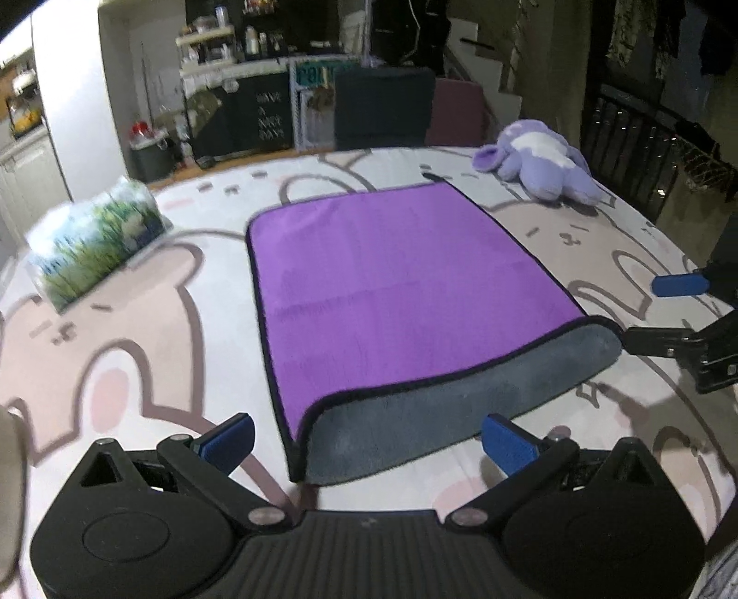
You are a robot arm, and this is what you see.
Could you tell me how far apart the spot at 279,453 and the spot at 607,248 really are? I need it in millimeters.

481

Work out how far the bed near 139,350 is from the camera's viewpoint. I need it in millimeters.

256

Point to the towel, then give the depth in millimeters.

397,285, 308 millimetres

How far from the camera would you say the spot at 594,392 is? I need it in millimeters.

243

